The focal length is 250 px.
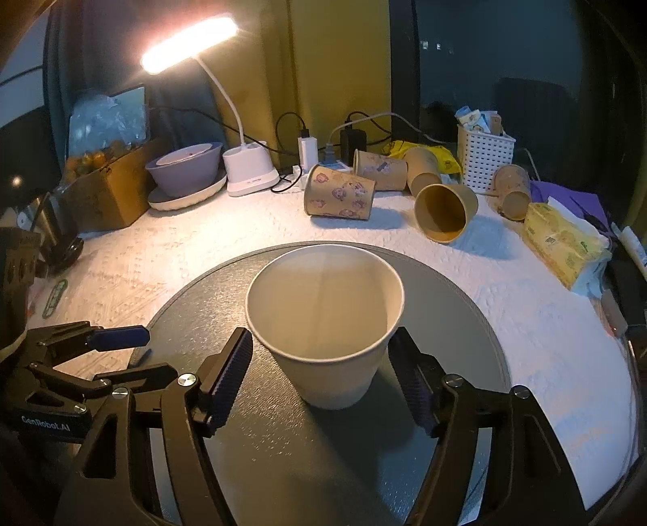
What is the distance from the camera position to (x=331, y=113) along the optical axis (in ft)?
1.340

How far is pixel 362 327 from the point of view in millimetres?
138

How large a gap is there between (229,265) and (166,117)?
0.474 metres

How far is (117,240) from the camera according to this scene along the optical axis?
1.111ft

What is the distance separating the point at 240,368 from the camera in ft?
0.317

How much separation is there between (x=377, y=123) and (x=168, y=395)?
1.641ft

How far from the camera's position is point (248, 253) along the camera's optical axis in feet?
0.924

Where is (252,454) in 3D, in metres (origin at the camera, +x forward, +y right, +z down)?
(0.116, -0.042, 0.116)

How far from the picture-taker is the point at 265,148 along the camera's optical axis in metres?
0.443

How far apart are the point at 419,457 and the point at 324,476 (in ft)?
0.185

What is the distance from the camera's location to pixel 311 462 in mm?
112

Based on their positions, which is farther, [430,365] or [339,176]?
[339,176]

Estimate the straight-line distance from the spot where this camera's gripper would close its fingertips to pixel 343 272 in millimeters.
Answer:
35

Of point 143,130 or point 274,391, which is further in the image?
point 143,130

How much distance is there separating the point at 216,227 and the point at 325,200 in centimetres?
16.6

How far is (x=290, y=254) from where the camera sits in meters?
0.132

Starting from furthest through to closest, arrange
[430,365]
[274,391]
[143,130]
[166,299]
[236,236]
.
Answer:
[143,130], [236,236], [166,299], [274,391], [430,365]

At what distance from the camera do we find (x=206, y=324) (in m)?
0.201

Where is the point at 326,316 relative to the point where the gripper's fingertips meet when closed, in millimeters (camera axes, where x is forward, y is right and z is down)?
(15, 3, -6)

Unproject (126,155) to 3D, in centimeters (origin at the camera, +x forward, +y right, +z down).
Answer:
(33.5, -37.2, -20.8)

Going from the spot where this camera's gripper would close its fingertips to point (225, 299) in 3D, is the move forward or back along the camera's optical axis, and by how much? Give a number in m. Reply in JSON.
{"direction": "forward", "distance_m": 0.095}

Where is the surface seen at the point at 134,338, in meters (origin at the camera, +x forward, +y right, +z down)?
(0.161, -0.158, 0.063)

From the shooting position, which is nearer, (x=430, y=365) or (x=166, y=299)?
(x=430, y=365)

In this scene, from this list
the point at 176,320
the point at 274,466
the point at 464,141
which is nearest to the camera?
the point at 274,466

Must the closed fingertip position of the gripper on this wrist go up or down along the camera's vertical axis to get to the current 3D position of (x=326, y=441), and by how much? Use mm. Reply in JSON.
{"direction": "down", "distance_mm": 70}

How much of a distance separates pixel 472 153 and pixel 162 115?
0.666 meters

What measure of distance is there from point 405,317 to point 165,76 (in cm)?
65.5
